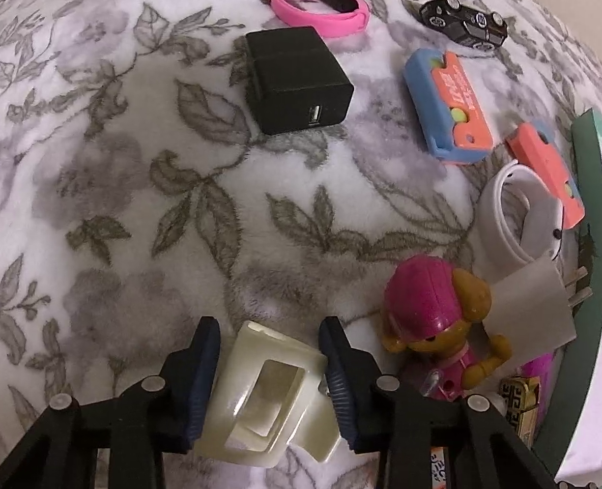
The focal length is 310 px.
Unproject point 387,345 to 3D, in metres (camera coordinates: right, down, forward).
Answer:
(0.037, 0.042, 0.123)

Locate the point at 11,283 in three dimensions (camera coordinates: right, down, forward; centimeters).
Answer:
(-15.7, 2.2, 11.5)

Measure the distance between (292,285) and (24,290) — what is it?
142mm

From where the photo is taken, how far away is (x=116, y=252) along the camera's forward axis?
0.126 meters

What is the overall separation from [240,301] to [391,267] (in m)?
0.069

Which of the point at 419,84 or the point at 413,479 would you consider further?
the point at 419,84

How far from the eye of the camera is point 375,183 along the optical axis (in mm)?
146

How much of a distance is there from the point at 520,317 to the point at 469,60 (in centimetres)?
18.2

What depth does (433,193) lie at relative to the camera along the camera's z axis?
0.490 ft

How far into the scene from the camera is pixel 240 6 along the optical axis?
0.544ft

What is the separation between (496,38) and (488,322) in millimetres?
203

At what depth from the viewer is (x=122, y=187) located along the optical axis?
0.133 m

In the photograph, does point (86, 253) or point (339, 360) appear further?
point (86, 253)

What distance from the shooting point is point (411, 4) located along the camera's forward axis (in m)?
0.181

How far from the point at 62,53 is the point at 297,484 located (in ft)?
1.010

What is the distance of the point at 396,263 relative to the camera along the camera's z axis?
14.0 cm

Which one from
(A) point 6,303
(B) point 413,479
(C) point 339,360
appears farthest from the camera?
(A) point 6,303

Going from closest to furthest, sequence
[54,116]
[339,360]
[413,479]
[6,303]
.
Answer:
[413,479]
[339,360]
[6,303]
[54,116]

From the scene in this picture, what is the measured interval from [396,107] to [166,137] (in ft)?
0.409

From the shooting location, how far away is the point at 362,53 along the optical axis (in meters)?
0.165

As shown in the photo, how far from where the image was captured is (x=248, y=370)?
9.3 cm

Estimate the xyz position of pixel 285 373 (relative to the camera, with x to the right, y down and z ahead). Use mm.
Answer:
(-5, 47, 106)

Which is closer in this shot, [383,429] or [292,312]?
[383,429]
